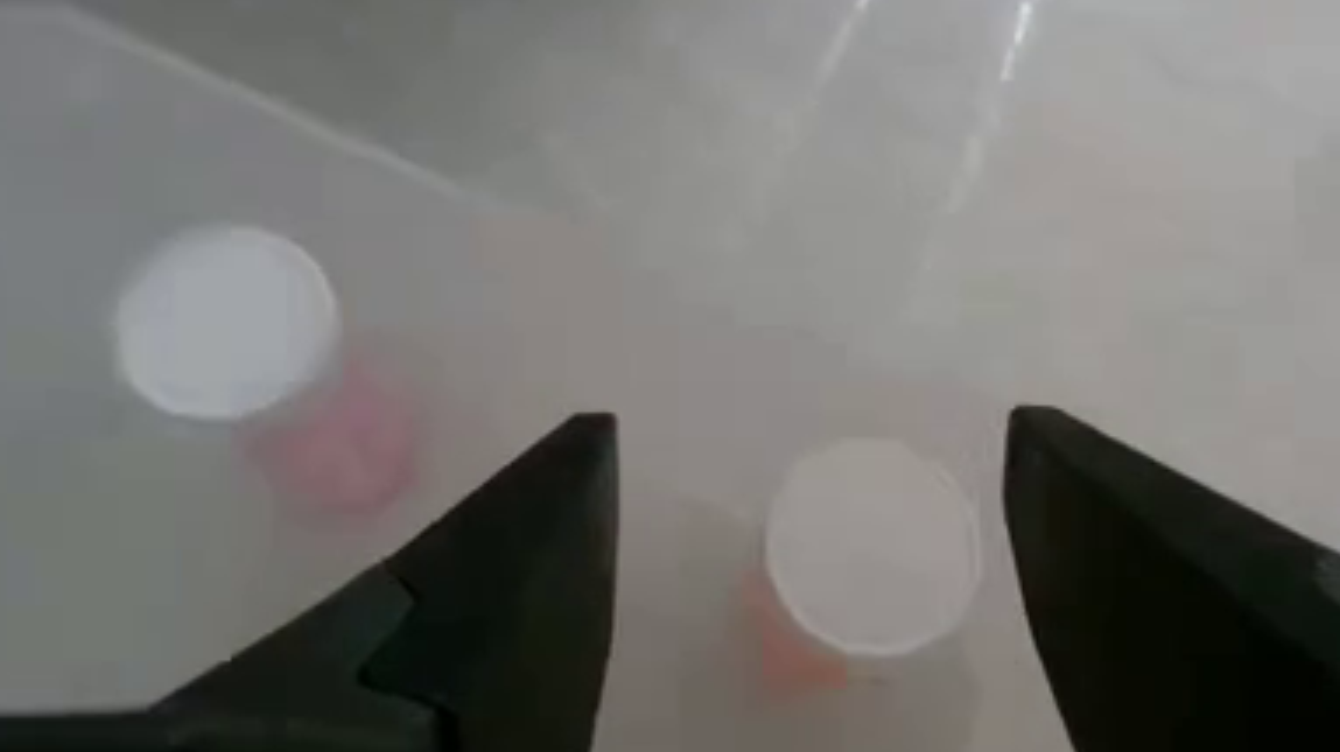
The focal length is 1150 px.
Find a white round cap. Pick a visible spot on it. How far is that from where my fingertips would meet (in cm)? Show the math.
Where the fingertips would meet: pixel (839, 473), depth ≈ 10.9 cm
White round cap: pixel (225, 320), depth ≈ 14.7 cm
Forward = object depth − fingertip depth = 14.7 − 10.9 = 3.8 cm
Right of the fingertips ≈ -7.5 cm
Down from the fingertips ≈ -1.3 cm
Total distance = √(forward² + right² + down²) = √(3.8² + (-7.5)² + (-1.3)²) = 8.5 cm
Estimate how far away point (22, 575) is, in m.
0.194
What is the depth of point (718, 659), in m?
0.192
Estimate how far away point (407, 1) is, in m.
0.244
